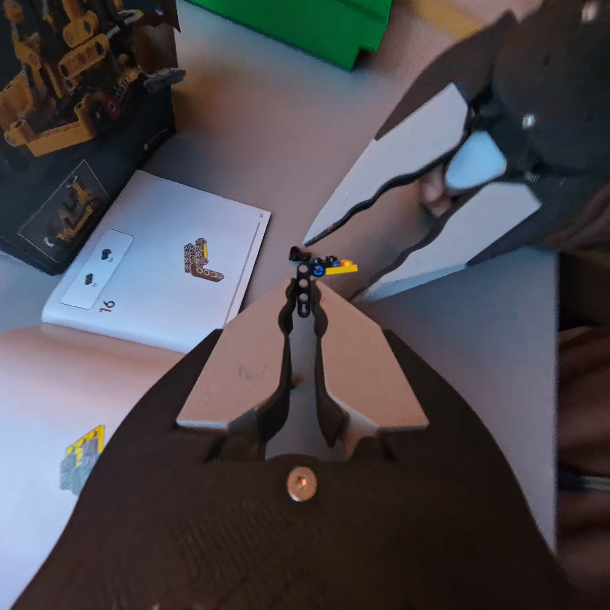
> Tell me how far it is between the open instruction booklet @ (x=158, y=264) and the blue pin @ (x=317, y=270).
10.8cm
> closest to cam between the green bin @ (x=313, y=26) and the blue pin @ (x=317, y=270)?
the blue pin
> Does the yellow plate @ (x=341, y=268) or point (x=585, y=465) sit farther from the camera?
point (x=585, y=465)
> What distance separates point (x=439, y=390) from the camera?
7.3cm
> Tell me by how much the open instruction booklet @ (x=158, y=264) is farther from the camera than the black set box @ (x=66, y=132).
4.2cm
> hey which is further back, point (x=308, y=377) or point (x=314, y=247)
point (x=314, y=247)
